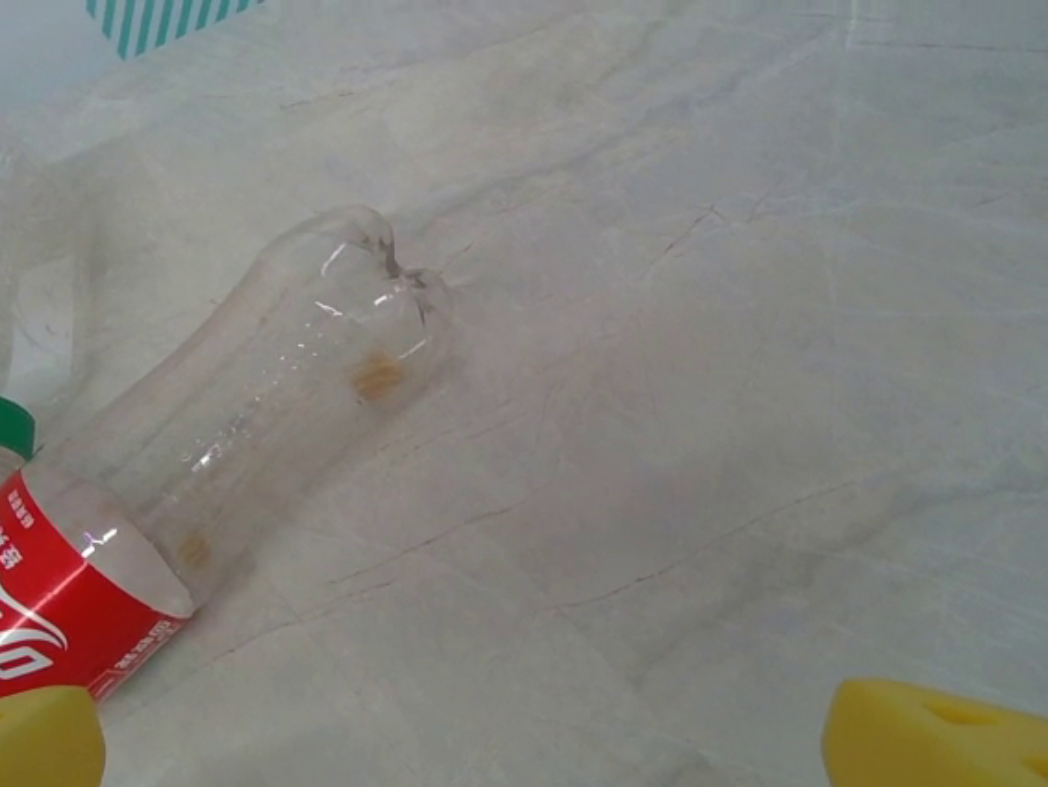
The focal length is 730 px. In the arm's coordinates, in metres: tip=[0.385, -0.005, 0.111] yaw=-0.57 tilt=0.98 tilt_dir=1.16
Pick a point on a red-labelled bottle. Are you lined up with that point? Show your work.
Red-labelled bottle: at (30, 602)
Where the gripper would land if it went straight down: (558, 780)
Offset right in the image ≈ -0.116 m
Offset up in the image ≈ 0.038 m
Image right, in the arm's axes = (cos(yaw), sin(yaw)) = (cos(-0.57), sin(-0.57)) = (0.842, -0.540)
Image up, in the arm's axes = (-sin(yaw), cos(yaw)) = (0.540, 0.842)
Move = offset right * image right + offset up * image up = -0.116 * (0.842, -0.540) + 0.038 * (0.540, 0.842) = (-0.077, 0.095) m
Goal = tip + move = (0.385, -0.005) + (-0.077, 0.095) = (0.308, 0.090) m
Distance to move = sqrt((-0.077)^2 + 0.095^2) = 0.122 m
Lined up (within 0.02 m)? 0.122 >= 0.02, so no
